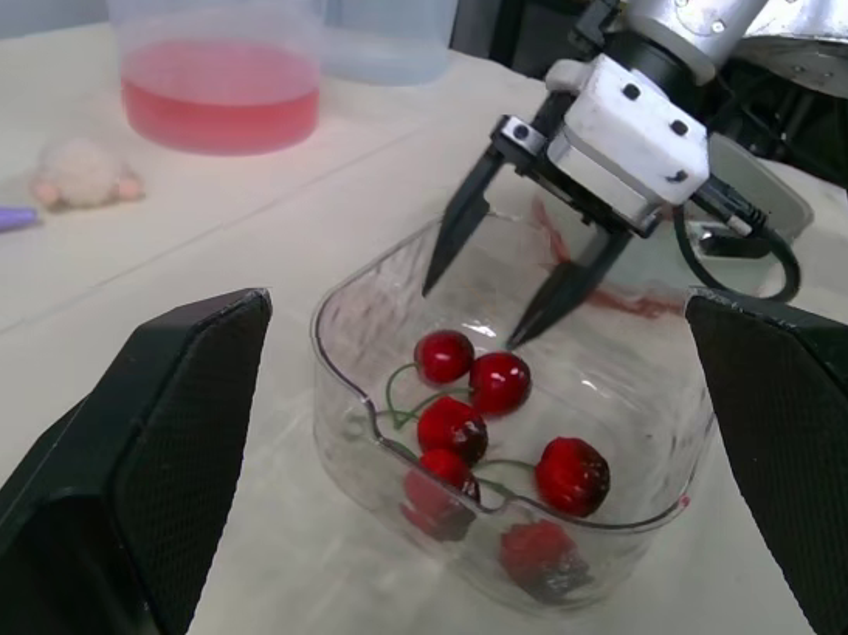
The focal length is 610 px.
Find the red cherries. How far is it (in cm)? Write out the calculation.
Pixel: (498, 381)
Edges: (500, 352), (500, 415)
Apparent size = 415 − 352 = 63 px
Actual size ≈ 3.0 cm
Depth = focal length × actual size / apparent size = 610 × 3.0 / 63 = 29.0 cm
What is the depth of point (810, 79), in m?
0.265
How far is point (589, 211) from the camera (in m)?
0.272
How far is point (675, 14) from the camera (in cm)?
22.2
